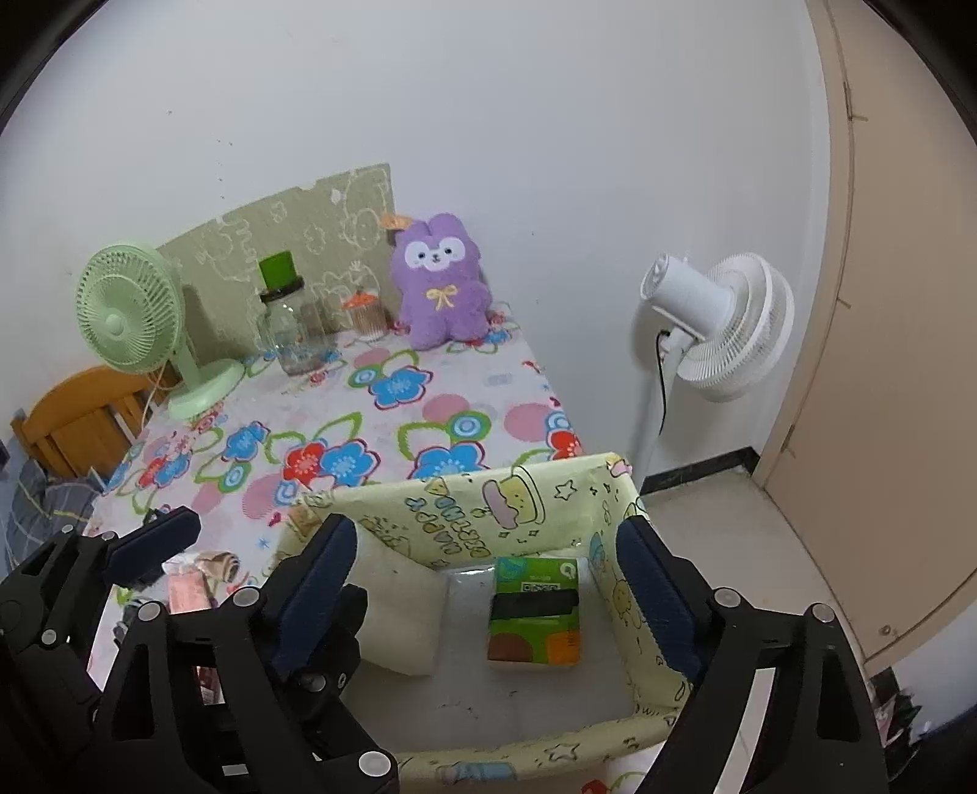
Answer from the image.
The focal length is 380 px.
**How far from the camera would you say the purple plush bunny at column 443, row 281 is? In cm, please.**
Close to 50.6 cm.

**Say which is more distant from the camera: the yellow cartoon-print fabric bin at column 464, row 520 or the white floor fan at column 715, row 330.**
The white floor fan is farther.

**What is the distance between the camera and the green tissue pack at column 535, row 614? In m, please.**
0.194 m.

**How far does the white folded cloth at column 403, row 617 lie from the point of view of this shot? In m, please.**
It's about 0.188 m away.

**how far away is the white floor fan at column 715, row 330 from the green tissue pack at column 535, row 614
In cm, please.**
Somewhere around 56.3 cm.

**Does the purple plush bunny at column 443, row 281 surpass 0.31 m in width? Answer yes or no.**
no

